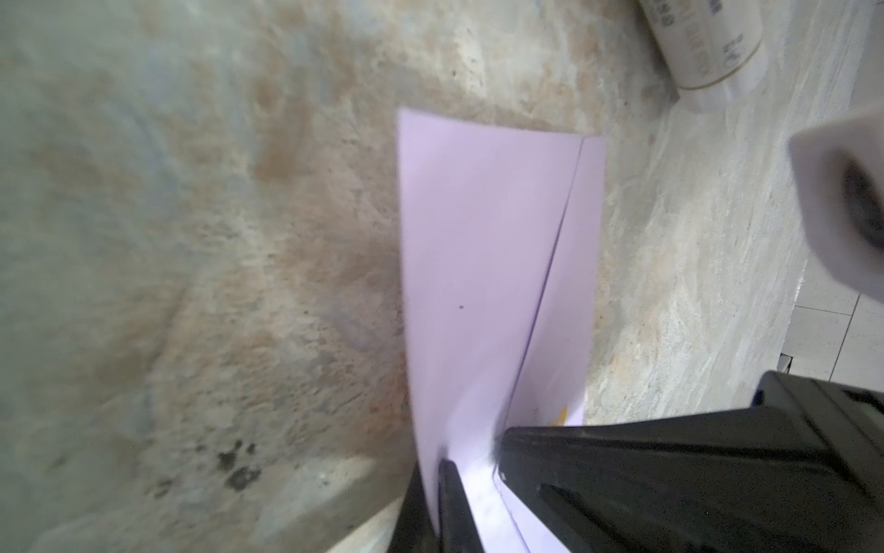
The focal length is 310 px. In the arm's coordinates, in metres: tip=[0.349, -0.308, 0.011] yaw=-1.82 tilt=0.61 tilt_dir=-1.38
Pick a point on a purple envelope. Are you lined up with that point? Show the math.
Purple envelope: at (502, 192)
Where the gripper would land, going straight down: (418, 466)
Error right in the picture ≈ 0.026 m
Error up in the picture ≈ 0.077 m
Picture right, in the arm's axes = (cos(yaw), sin(yaw)) = (cos(-1.82), sin(-1.82)) = (-0.247, -0.969)
Picture up, in the arm's axes = (-sin(yaw), cos(yaw)) = (0.969, -0.247)
Move = error right × picture right + error up × picture up = 0.026 × (-0.247, -0.969) + 0.077 × (0.969, -0.247) = (0.068, -0.044) m
New position = tip + move = (0.349, -0.308) + (0.068, -0.044) = (0.417, -0.352) m
Length of the move = √(0.068² + (-0.044)²) = 0.081 m
Lined up (within 0.02 m)? 0.081 ≥ 0.02, so no
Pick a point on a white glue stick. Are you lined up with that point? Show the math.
White glue stick: at (710, 37)
Where the gripper would land, going straight down: (418, 466)
Error right in the picture ≈ 0.101 m
Error up in the picture ≈ 0.126 m
Picture right, in the arm's axes = (cos(yaw), sin(yaw)) = (cos(-1.82), sin(-1.82)) = (-0.247, -0.969)
Picture up, in the arm's axes = (-sin(yaw), cos(yaw)) = (0.969, -0.247)
Move = error right × picture right + error up × picture up = 0.101 × (-0.247, -0.969) + 0.126 × (0.969, -0.247) = (0.097, -0.129) m
New position = tip + move = (0.349, -0.308) + (0.097, -0.129) = (0.446, -0.437) m
Length of the move = √(0.097² + (-0.129)²) = 0.161 m
Lined up (within 0.02 m)? 0.161 ≥ 0.02, so no
